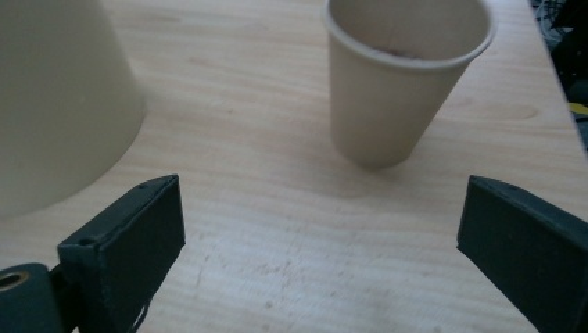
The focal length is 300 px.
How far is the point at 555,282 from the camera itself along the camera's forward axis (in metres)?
0.062

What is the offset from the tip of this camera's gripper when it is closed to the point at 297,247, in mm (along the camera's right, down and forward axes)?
(-7, 36, 44)

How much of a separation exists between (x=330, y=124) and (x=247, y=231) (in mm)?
82

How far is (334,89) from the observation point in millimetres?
150

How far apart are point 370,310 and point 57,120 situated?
174 mm

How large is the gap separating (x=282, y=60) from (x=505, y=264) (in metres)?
0.208

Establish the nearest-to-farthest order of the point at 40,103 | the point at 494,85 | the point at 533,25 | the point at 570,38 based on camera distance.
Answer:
the point at 40,103
the point at 494,85
the point at 533,25
the point at 570,38

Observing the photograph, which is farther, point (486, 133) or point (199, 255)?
point (486, 133)

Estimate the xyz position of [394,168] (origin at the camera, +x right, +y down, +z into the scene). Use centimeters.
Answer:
(6.1, 0.1, 18.1)

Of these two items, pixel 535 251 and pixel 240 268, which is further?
pixel 240 268

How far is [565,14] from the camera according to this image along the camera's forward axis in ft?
3.396

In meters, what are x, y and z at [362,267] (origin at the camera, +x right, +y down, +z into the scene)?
(0.035, 0.050, 0.150)

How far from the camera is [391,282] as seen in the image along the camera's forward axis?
0.146 metres

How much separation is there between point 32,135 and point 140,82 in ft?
0.343

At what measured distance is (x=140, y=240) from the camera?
2.70 inches

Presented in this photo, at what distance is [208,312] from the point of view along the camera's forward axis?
0.460 feet

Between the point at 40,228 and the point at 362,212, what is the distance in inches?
6.99

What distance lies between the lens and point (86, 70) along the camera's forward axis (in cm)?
15.0

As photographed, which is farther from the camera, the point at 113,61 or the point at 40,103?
the point at 113,61

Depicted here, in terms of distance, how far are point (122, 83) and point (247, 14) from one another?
0.486 ft

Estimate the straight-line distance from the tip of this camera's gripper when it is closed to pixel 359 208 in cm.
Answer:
6.4

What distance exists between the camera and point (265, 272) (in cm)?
15.0

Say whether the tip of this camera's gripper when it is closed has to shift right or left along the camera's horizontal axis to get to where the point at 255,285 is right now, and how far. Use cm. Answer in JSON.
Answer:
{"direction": "left", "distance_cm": 2.7}

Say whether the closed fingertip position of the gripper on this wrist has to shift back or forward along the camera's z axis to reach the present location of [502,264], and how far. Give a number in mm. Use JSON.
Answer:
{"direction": "back", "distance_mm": 38}

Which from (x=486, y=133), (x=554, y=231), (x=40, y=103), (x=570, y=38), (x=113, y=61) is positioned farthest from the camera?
(x=570, y=38)

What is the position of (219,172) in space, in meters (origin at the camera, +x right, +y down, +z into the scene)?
(-0.044, 0.004, 0.182)

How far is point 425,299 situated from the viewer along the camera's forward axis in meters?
0.141
